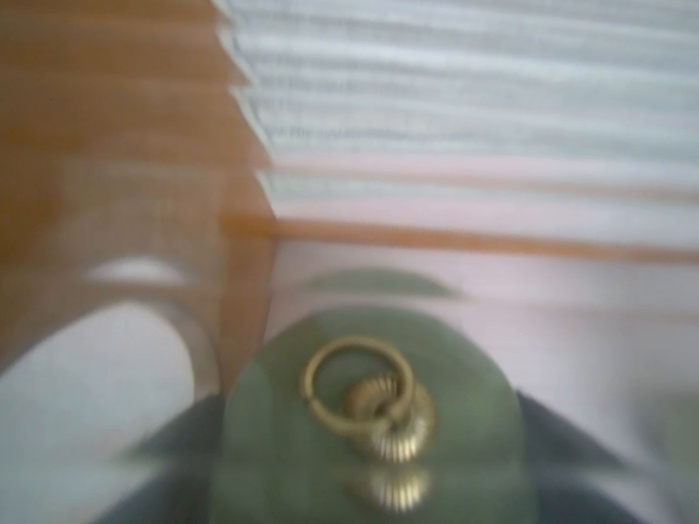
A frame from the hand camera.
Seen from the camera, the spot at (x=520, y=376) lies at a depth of 0.160 m.
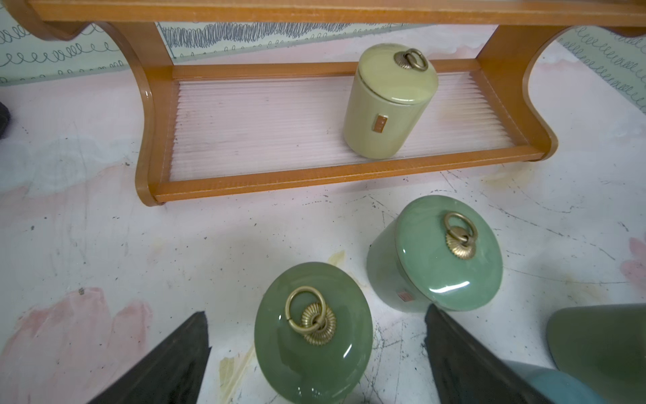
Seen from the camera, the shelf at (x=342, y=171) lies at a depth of 0.257 m.
